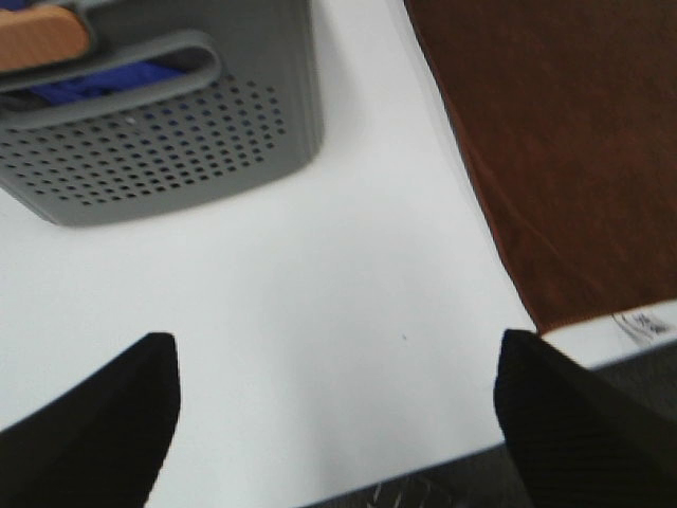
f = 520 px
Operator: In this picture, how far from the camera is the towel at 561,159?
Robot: 15.8 in.
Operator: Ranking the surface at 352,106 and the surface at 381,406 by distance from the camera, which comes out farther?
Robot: The surface at 352,106.
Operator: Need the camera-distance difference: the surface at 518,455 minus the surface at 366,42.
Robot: -14.1 in.
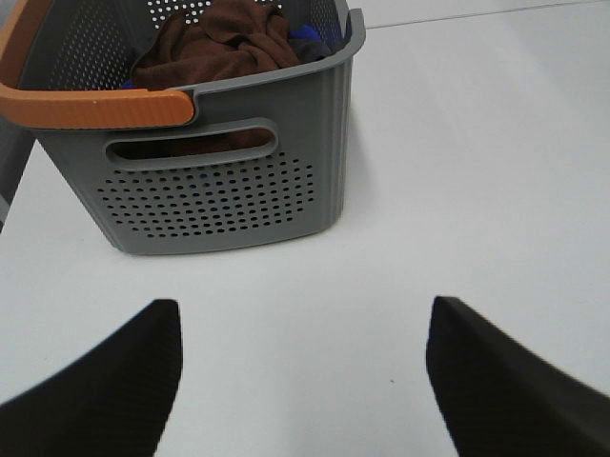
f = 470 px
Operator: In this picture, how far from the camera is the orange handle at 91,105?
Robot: 11.7 in.
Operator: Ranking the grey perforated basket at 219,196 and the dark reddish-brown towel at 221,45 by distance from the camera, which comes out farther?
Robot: The dark reddish-brown towel.
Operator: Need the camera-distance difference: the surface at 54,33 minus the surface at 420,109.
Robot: -6.2 in.
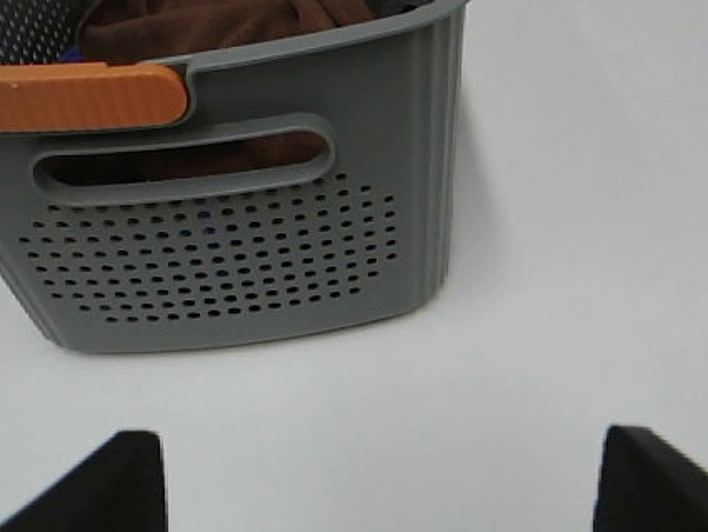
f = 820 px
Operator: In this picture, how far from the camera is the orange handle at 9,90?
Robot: 11.9 in.
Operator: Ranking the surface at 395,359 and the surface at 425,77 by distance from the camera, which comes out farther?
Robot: The surface at 395,359.
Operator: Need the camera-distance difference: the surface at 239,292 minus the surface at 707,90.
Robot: -6.1 in.
